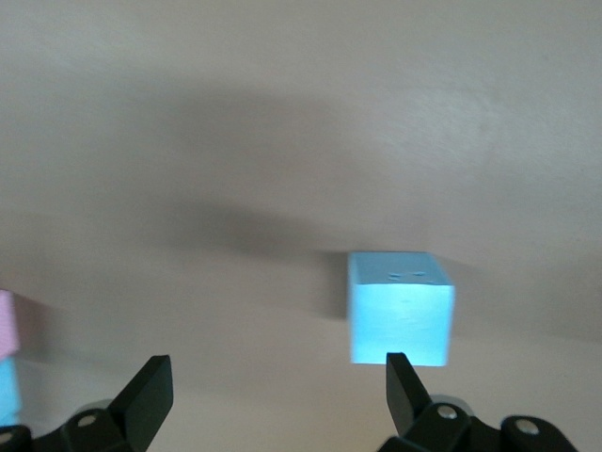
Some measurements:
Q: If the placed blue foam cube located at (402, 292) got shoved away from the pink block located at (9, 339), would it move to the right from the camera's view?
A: yes
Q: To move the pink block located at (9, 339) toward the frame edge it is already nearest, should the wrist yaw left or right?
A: right
